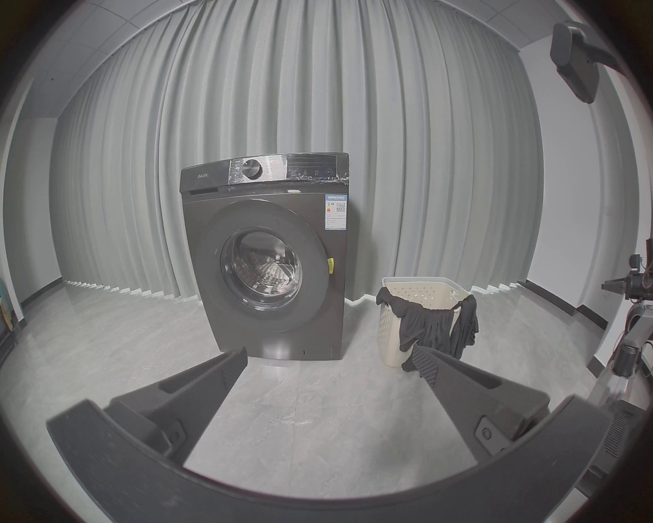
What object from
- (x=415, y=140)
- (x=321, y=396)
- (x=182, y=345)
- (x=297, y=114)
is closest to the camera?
(x=321, y=396)

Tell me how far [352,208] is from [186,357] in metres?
1.25

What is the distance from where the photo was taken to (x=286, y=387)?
0.62m

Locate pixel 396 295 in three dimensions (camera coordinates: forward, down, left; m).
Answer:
(0.838, 0.169, -0.348)

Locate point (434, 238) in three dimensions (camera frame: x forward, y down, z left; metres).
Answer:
(1.150, -0.165, -0.775)

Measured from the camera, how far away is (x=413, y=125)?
0.91 m

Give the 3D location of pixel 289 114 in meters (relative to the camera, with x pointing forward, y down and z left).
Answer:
(0.851, -0.869, 0.219)

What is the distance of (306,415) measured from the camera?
508mm

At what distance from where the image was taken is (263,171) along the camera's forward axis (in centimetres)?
48.6

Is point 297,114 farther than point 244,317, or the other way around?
point 297,114

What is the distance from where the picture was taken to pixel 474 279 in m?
1.33

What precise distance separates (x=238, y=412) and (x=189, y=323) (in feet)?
2.39

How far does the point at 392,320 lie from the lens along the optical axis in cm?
63.7

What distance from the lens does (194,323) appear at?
94.7 cm

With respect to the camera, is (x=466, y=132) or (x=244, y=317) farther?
(x=466, y=132)

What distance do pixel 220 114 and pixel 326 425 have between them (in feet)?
5.65

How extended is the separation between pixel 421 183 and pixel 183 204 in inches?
49.91

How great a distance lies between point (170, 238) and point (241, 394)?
45.34 inches

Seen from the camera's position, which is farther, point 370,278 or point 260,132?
point 370,278

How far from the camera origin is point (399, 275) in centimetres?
126.9

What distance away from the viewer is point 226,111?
0.82 metres

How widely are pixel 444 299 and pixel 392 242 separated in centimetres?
48.7

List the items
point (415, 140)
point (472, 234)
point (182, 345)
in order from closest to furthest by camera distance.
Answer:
point (182, 345) → point (415, 140) → point (472, 234)
